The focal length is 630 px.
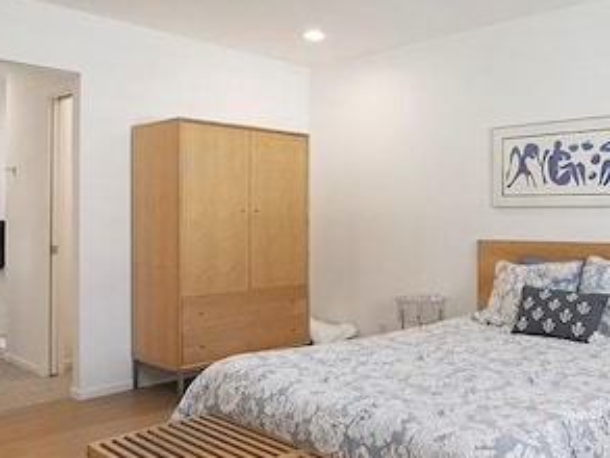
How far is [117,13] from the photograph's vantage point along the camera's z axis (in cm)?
430

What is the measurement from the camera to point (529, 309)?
10.4 feet

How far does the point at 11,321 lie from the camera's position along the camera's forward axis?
227 inches

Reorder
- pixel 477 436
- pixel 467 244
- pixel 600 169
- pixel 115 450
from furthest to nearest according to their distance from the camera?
1. pixel 467 244
2. pixel 600 169
3. pixel 115 450
4. pixel 477 436

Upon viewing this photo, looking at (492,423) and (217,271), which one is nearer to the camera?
(492,423)

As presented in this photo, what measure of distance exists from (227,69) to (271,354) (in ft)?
9.44

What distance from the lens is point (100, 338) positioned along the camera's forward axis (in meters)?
4.51

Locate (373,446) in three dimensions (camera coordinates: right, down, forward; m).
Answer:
(0.22, 0.67, 1.97)

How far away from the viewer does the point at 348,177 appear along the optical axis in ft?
17.1

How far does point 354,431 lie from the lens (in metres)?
2.04

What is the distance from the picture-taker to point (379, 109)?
16.1 feet

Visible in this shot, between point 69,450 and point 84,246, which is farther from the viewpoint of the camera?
point 84,246

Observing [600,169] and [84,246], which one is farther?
[84,246]

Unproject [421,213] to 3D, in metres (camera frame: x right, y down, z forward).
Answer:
(0.89, -0.12, 4.61)

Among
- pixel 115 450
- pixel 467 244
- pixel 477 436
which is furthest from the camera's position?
pixel 467 244

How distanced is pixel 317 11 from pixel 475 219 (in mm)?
1733

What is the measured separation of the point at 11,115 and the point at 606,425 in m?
5.27

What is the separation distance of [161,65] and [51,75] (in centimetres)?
80

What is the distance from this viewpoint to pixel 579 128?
359 centimetres

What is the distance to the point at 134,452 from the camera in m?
2.29

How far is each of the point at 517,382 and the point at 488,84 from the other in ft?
8.09

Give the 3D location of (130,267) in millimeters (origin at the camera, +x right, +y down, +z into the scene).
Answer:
(-1151, 255, 4639)

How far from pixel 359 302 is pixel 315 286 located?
548mm
